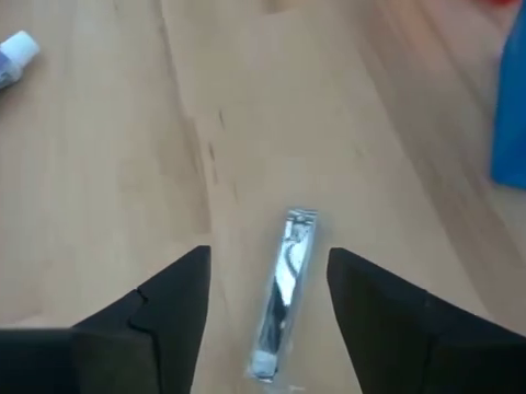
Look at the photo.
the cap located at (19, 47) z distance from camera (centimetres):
22.9
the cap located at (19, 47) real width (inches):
0.8
